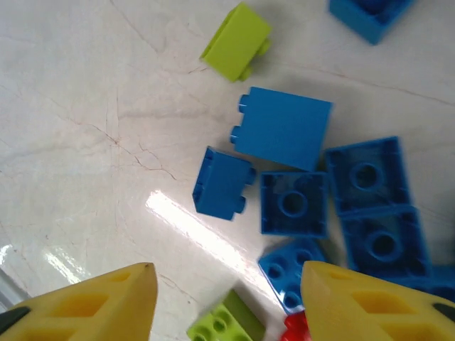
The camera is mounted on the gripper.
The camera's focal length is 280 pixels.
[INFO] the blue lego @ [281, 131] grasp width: 4 cm
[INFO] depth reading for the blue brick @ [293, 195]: 14 cm
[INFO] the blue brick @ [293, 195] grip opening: 3 cm
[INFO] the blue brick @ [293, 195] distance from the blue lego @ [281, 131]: 3 cm
